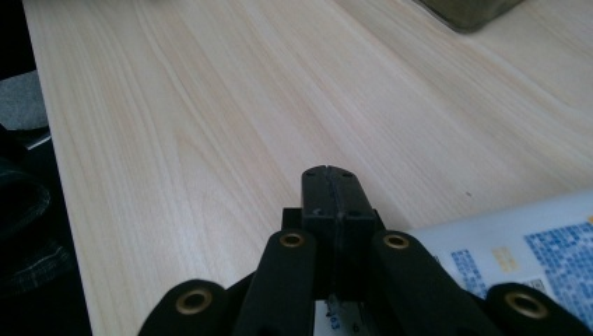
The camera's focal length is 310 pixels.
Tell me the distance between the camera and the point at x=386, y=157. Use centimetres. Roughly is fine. 14 centimetres.
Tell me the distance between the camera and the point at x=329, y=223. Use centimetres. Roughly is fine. 8 centimetres.
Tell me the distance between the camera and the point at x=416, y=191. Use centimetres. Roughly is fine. 13 centimetres.
